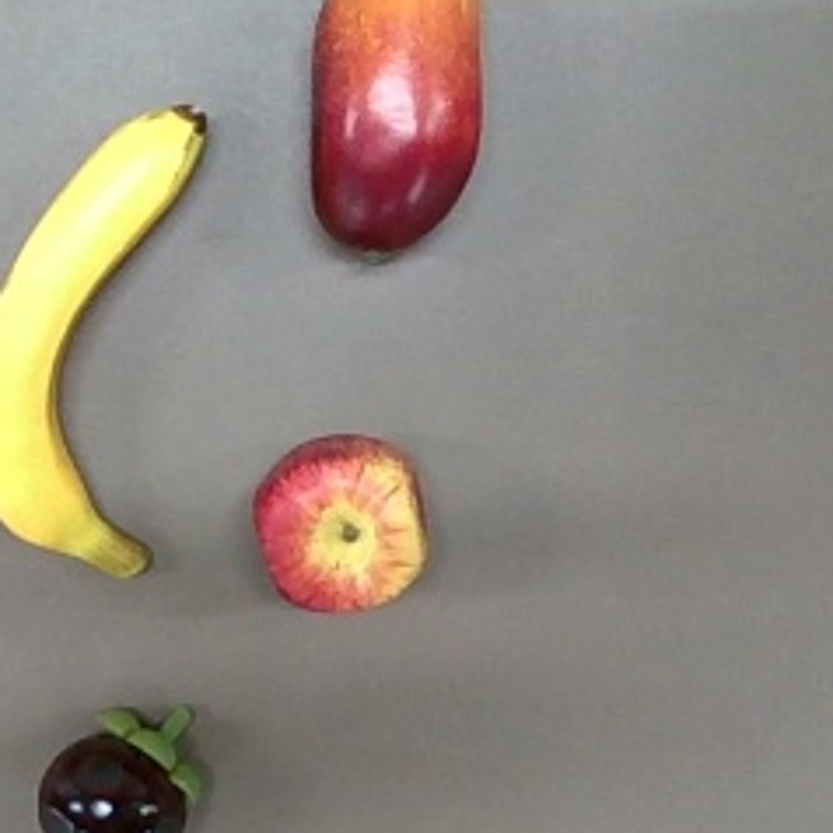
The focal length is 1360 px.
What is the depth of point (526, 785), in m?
0.596
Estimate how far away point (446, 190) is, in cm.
50.8
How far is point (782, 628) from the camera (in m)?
0.583
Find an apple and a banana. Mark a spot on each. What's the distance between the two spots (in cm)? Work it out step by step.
Apple: pixel (334, 502), depth ≈ 51.3 cm
Banana: pixel (131, 176), depth ≈ 51.2 cm
Difference across the image ≈ 14.5 cm
Depth difference = 51.3 - 51.2 = 0.1 cm
Total distance = √(difference across the image² + depth difference²) = √(14.5² + 0.1²) = 14.5 cm
